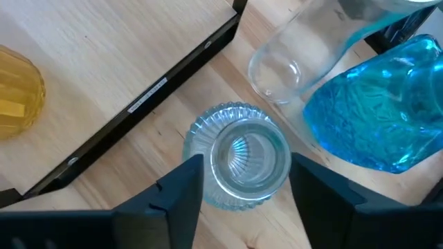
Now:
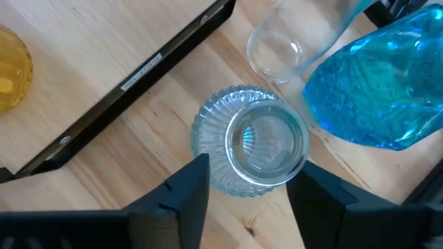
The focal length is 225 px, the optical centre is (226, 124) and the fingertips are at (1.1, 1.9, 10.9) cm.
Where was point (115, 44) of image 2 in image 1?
[124, 69]
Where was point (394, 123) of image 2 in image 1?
[391, 147]
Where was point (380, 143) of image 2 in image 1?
[378, 166]
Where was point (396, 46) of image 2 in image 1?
[390, 74]
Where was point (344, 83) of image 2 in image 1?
[342, 107]
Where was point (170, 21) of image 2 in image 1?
[176, 47]
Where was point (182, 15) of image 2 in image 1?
[187, 41]
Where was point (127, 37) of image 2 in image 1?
[134, 63]
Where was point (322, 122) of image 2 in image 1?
[322, 142]
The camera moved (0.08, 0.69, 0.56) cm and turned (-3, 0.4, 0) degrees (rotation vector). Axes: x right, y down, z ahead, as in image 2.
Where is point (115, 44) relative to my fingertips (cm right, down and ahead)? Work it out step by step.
In image 1: (124, 69)
Lens distortion: small
With the camera's turn undone = (124, 69) rotated by (3, -0.4, 0) degrees = (121, 56)
Shift in y = 56 - 44 = 12 px
Pixels from centre = 56 - 124 = -68 px
Depth = (focal length * move down - pixels from centre * move ahead) / shift = (225 * 0.69 - (-68) * 0.56) / 12 = (155.25 - (-38.08)) / 12 = 193.33 / 12 = 16.1 cm
Right of the camera = (x - centre x) * depth / focal length = (115 - 226) * 16.1 / 225 = -7.9 cm
Down from the camera = (y - centre y) * depth / focal length = (44 - 124) * 16.1 / 225 = -5.7 cm
From the fingertips = (right, down, depth) - fingertips = (-7.9, -5.7, 16.1) - (1.1, 1.9, 10.9) = (-9.0, -7.6, 5.2) cm
Is that point where the fingertips would close? no
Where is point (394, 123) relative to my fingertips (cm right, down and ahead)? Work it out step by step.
In image 1: (391, 147)
Lens distortion: small
With the camera's turn undone = (391, 147) rotated by (3, -0.4, 0) degrees = (388, 135)
Shift in y = 135 - 123 = 12 px
Pixels from centre = 135 - 124 = 11 px
Depth = (focal length * move down - pixels from centre * move ahead) / shift = (225 * 0.69 - 11 * 0.56) / 12 = (155.25 - 6.16) / 12 = 149.09 / 12 = 12.4 cm
Right of the camera = (x - centre x) * depth / focal length = (394 - 226) * 12.4 / 225 = 9.3 cm
Down from the camera = (y - centre y) * depth / focal length = (123 - 124) * 12.4 / 225 = -0.1 cm
From the fingertips = (right, down, depth) - fingertips = (9.3, -0.1, 12.4) - (1.1, 1.9, 10.9) = (8.2, -2.0, 1.5) cm
Is that point where the fingertips would close? no
